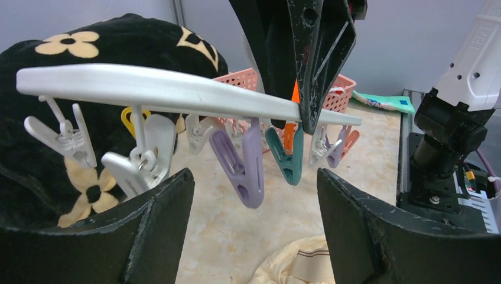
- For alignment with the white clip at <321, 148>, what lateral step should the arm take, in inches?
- right by 2.9 in
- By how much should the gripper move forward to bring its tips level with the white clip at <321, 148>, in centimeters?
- approx. 9.9 cm
